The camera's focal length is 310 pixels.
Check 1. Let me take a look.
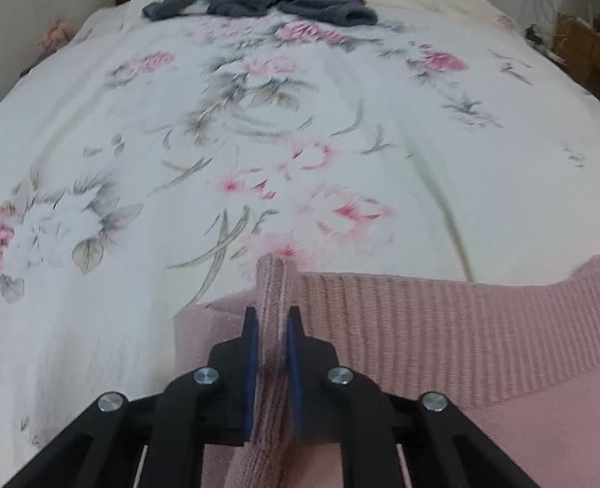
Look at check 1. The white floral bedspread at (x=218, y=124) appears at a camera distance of 11.7 in.
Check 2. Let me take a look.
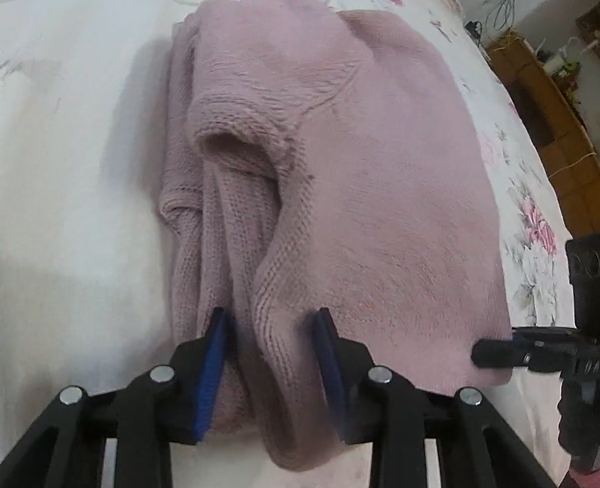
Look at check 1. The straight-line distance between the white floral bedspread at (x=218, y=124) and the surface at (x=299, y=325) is 10.1 in.
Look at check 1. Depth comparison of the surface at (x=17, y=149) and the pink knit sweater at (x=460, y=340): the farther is the surface at (x=17, y=149).
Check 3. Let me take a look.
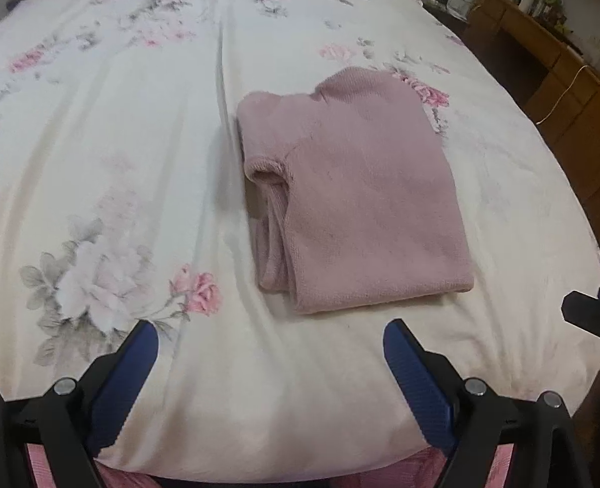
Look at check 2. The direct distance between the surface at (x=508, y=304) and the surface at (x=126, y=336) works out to 12.6 in.
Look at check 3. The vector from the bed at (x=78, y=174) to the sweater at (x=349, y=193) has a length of 11.5 in.
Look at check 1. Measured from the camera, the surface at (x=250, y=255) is 8.0 in away.
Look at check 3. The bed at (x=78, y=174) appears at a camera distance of 10.9 in.
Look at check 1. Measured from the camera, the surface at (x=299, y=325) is 4.3 in away.
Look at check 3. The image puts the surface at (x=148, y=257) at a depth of 9.8 in.
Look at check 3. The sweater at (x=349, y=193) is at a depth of 10.7 in.
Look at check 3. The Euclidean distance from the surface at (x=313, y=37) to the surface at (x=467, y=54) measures 23.4 in.
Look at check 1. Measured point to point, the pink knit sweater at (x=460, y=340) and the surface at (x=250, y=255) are 5.5 in apart.
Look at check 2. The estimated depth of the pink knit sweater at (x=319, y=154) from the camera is 4.5 in.
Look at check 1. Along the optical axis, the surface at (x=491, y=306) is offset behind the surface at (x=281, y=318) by 1.2 in.
